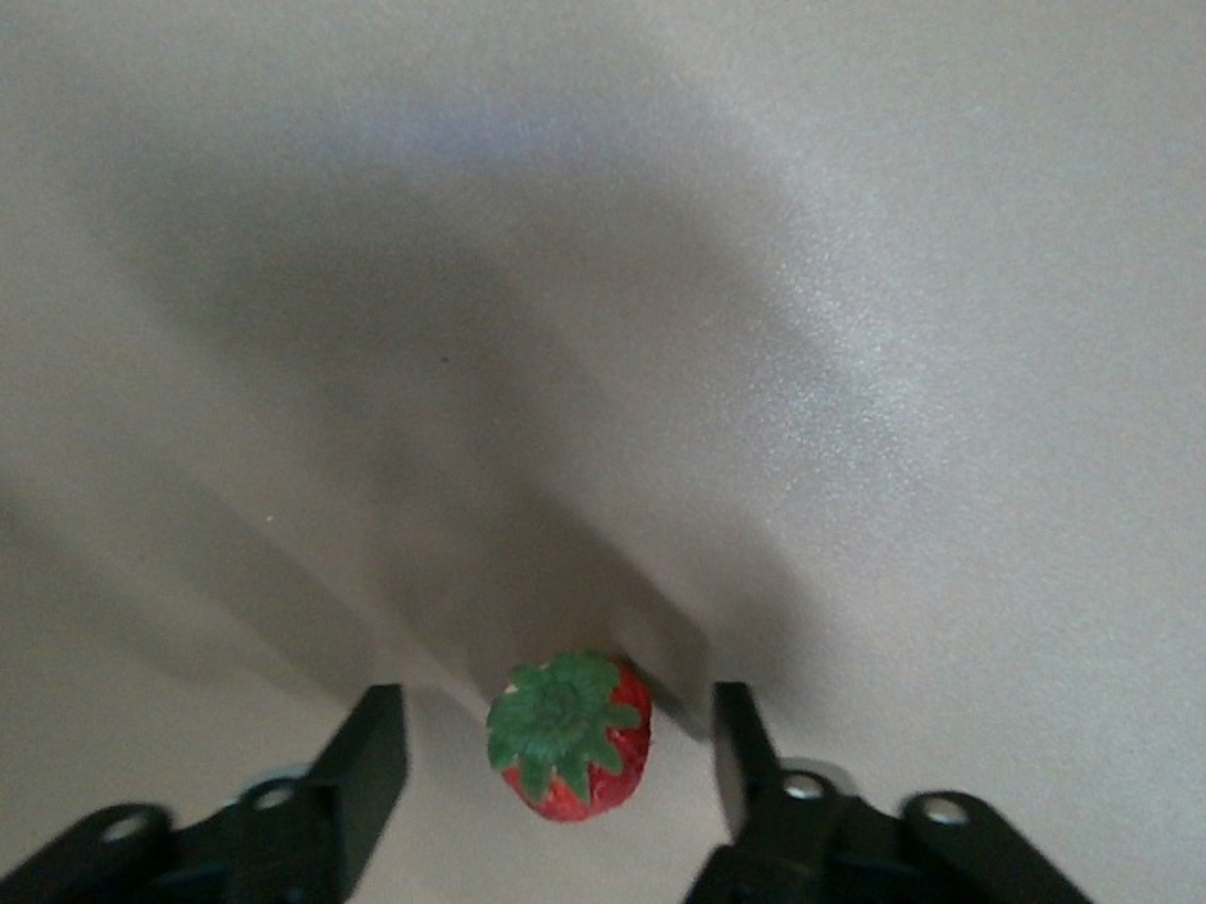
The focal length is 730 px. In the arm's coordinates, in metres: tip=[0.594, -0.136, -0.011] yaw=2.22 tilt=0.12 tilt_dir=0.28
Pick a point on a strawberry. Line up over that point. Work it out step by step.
Strawberry: at (568, 726)
Going straight down, the gripper lands at: (559, 720)
Gap right in the picture ~ 0.004 m
Gap up in the picture ~ 0.017 m
Picture right, in the arm's axes = (cos(yaw), sin(yaw)) = (cos(2.22), sin(2.22)) = (-0.605, 0.797)
Picture up, in the arm's axes = (-sin(yaw), cos(yaw)) = (-0.797, -0.605)
Move = gap right * picture right + gap up * picture up = 0.004 * (-0.605, 0.797) + 0.017 * (-0.797, -0.605) = (-0.016, -0.007) m
Goal = tip + move = (0.594, -0.136) + (-0.016, -0.007) = (0.578, -0.143) m
Length of the move = sqrt((-0.016)**2 + (-0.007)**2) = 0.017 m
Already lined up (within 0.02 m)? 0.017 < 0.02, so yes
